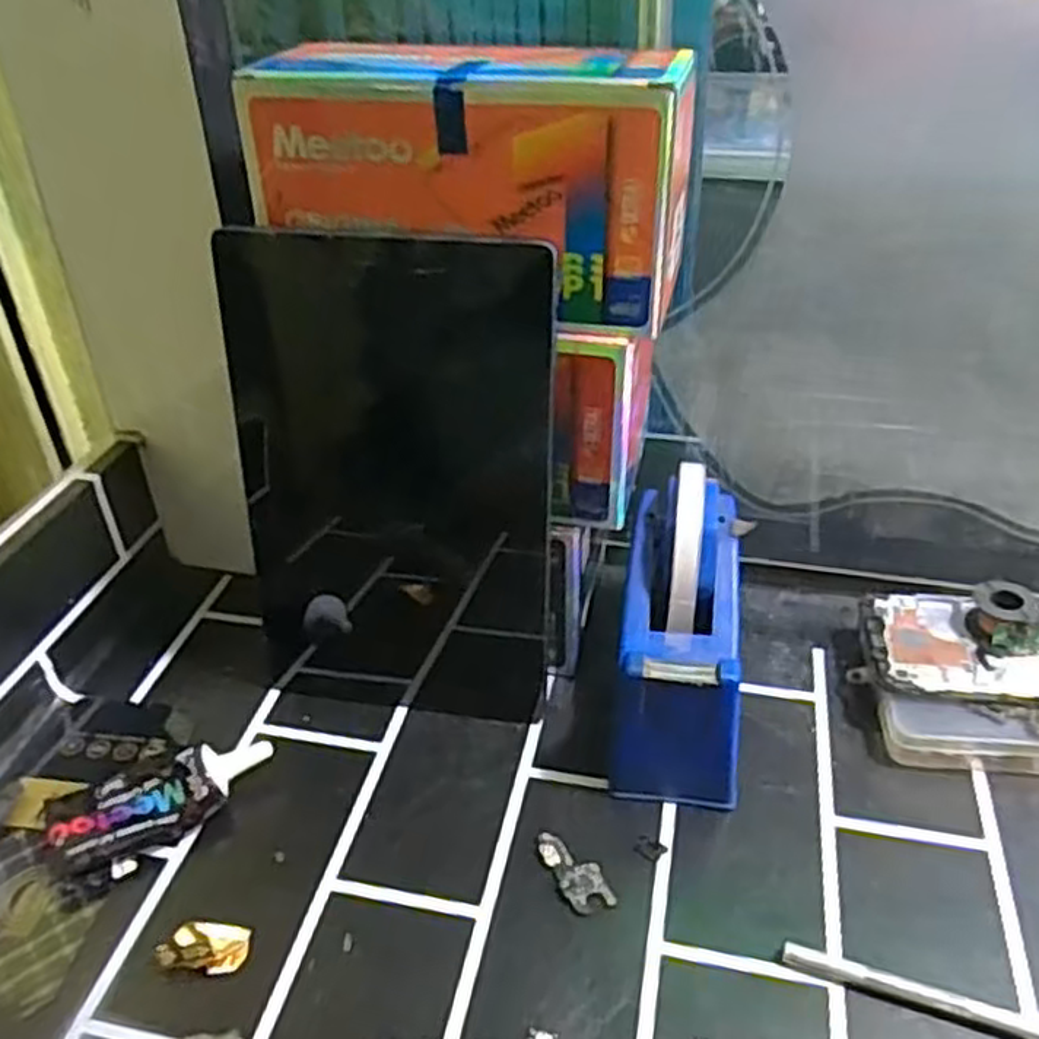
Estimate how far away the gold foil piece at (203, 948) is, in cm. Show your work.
Edge pixels: (157, 946), (247, 960)
True size ≈ 3.7 cm
Apparent size = √((247 − 157)² + (960 − 946)²) = 91 px
Focal length ≈ 930 px
Depth = focal length × true size ÷ apparent size = 930 × 3.7 ÷ 91 = 37.8 cm
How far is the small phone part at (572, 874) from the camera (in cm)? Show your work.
Edge pixels: (541, 832), (589, 914)
True size ≈ 4.1 cm
Apparent size = √((589 − 541)² + (914 − 832)²) = 95 px
Depth = focal length × true size ÷ apparent size = 930 × 4.1 ÷ 95 = 40.1 cm
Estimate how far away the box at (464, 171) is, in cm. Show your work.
Edge pixels: (246, 168), (690, 180)
True size ≈ 18.7 cm
Apparent size = √((690 − 246)² + (180 − 168)²) = 444 px
Depth = focal length × true size ÷ apparent size = 930 × 18.7 ÷ 444 = 39.2 cm
